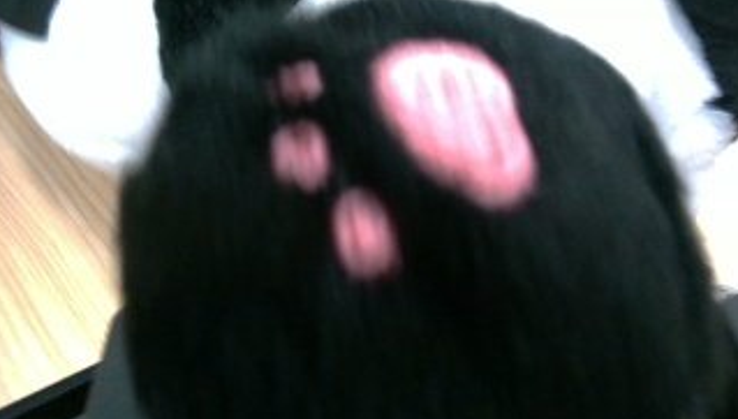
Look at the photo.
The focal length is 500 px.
Tell me the distance from the viewpoint to point 89,5. A rough figure will do.
Answer: 129 mm
I'm wondering how far point 61,42 is from point 89,5. A rough figure will do.
Answer: 13 mm
Estimate depth: point 28,63. A rough figure will do.
Answer: 136 mm
In this image, which is closer: point 283,237 or point 61,42?
Answer: Point 283,237
Relative to the camera, is point 722,413 nearer than point 10,267?
Answer: Yep
